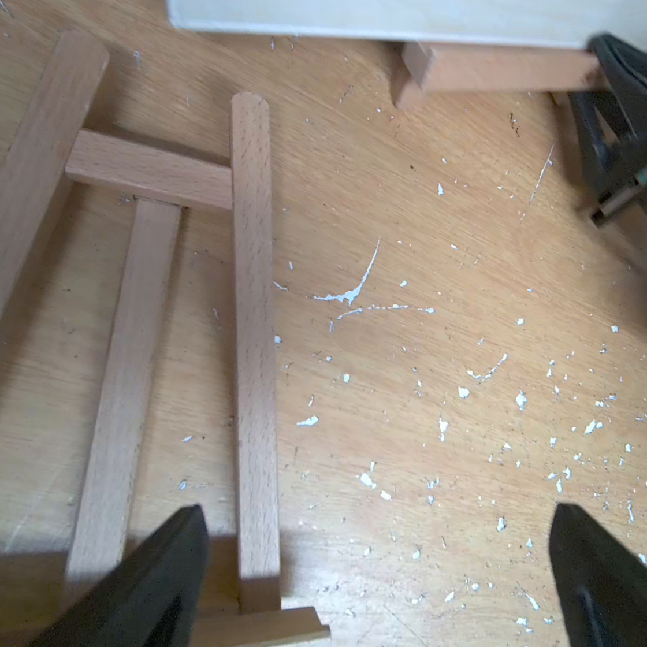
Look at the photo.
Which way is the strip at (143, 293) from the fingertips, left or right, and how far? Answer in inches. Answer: 4.1 inches left to line up with the strip at (143, 293).
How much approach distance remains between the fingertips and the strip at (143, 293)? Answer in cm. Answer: That'd be 9.8 centimeters.
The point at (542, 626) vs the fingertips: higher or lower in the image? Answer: In the image, the point at (542, 626) appears lower than the fingertips.
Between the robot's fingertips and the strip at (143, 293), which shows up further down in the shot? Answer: In the shot, the robot's fingertips appear further down.
